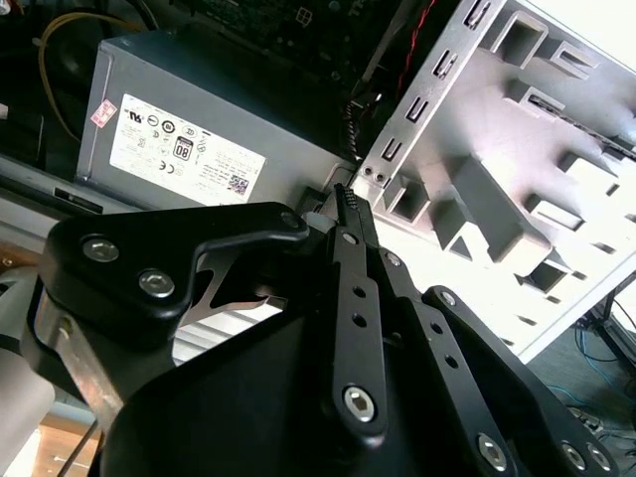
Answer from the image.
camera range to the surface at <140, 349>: 7 centimetres
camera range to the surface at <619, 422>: 194 centimetres
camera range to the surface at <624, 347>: 107 centimetres
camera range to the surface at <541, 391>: 9 centimetres
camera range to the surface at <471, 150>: 36 centimetres
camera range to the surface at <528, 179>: 37 centimetres
